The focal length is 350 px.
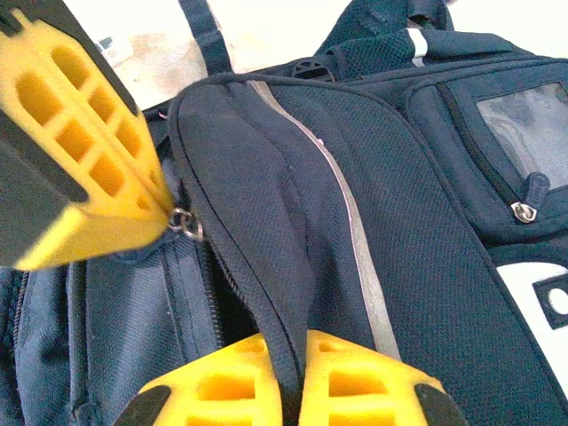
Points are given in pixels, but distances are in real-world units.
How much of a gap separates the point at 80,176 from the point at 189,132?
0.159ft

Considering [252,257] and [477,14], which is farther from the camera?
[477,14]

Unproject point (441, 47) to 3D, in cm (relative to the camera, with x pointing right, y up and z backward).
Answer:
(12.2, 13.1, -26.8)

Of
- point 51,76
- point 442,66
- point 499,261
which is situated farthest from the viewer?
point 442,66

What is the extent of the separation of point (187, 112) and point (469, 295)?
0.145 metres

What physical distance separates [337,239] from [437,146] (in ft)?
0.403

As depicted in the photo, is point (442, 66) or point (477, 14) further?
point (477, 14)

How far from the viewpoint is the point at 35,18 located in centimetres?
8.1

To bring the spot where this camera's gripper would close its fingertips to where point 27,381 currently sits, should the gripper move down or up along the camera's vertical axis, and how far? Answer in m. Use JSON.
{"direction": "down", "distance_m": 0.032}

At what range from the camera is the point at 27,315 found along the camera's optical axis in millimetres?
148

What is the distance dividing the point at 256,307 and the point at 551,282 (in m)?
0.193

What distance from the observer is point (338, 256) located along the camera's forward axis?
0.459 ft

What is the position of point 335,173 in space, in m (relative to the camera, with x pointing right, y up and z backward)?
(0.023, 0.019, -0.157)

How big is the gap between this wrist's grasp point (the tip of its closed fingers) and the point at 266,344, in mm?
21

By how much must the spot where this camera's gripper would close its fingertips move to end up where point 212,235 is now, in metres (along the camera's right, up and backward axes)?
(-0.020, 0.030, -0.001)

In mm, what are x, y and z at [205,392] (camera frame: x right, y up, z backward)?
(-15, -33, -66)

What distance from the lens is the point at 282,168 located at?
13.9 cm

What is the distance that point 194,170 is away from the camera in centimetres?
10.9

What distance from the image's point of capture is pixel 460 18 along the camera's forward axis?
0.354m

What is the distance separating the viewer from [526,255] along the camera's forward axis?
0.660 ft

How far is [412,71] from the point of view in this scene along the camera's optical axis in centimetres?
24.7

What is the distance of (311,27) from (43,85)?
308 millimetres

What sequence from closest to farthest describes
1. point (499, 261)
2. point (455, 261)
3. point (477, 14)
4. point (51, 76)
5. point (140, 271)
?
point (51, 76) → point (140, 271) → point (455, 261) → point (499, 261) → point (477, 14)

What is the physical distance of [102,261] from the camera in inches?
5.44

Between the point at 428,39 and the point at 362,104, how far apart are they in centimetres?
12.0

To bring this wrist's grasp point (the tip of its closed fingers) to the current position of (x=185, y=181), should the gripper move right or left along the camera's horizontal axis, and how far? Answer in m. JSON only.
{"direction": "left", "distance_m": 0.031}

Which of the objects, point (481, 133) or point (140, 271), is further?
point (481, 133)
